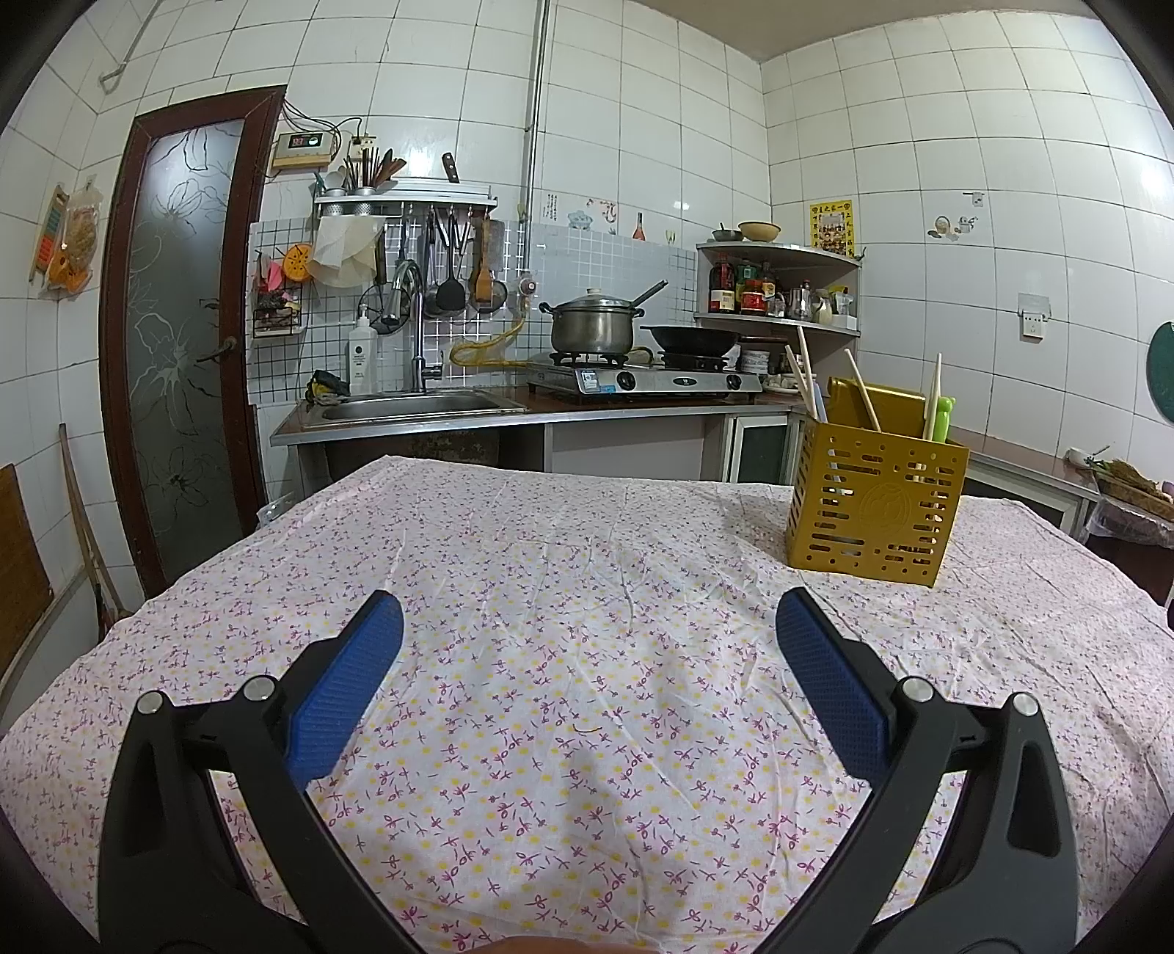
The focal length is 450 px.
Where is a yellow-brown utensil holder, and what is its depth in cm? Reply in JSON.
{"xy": [874, 505], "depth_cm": 32.8}
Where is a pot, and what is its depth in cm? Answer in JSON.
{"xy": [593, 323], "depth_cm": 123.4}
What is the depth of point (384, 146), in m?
1.11
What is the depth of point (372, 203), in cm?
109.2
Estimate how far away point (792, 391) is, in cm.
178.1
